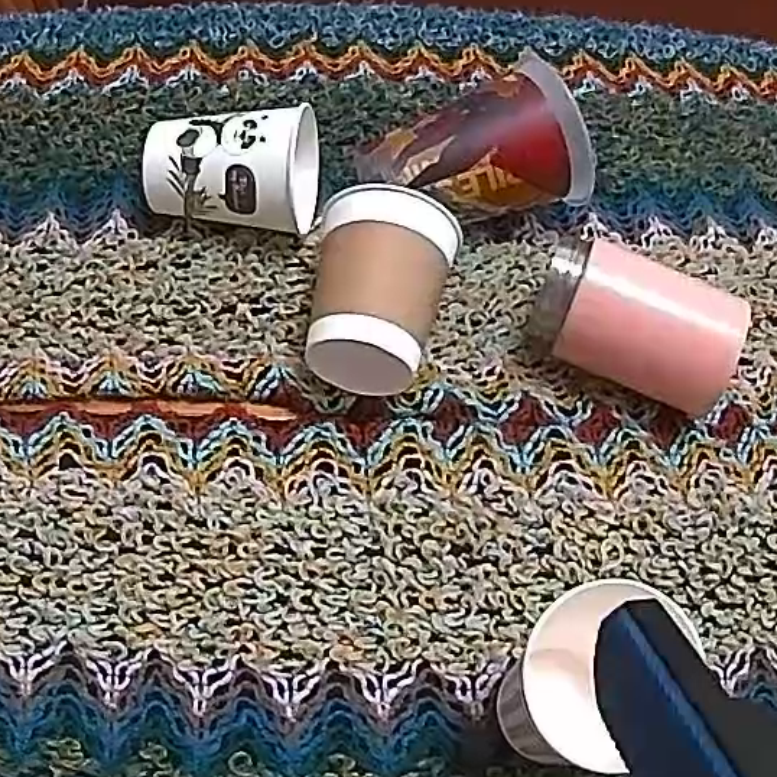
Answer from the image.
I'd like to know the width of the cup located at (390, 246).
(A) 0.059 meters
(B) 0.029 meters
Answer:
(A)
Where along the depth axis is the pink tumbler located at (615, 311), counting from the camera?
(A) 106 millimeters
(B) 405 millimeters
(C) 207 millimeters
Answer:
(B)
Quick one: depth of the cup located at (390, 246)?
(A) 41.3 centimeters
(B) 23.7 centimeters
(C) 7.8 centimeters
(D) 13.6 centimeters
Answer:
(A)
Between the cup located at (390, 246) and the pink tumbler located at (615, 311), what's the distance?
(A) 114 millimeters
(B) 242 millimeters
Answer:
(A)
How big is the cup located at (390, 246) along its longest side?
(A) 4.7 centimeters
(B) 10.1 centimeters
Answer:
(B)
